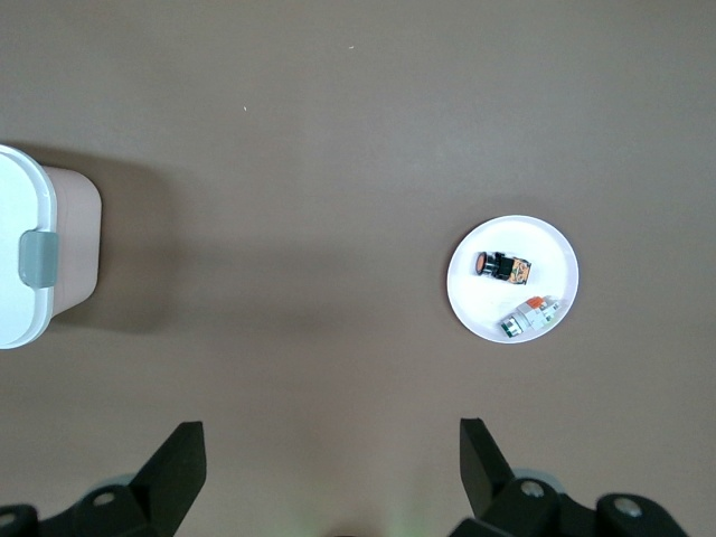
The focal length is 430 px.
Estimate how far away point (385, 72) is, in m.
0.585
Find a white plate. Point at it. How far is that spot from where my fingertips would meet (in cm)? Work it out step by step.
Where the fingertips would meet: at (331, 427), depth ≈ 16.4 cm
White plate: at (481, 299), depth ≈ 62.9 cm
Ahead = object depth - fingertip depth = 62.9 - 16.4 = 46.5 cm
Right of the fingertips ≈ 18.7 cm
Down from the fingertips ≈ -1.8 cm
Distance = sqrt(ahead^2 + right^2 + down^2) = sqrt(46.5^2 + 18.7^2 + (-1.8)^2) = 50.2 cm
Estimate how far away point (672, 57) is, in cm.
56.8
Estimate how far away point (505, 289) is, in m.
0.625
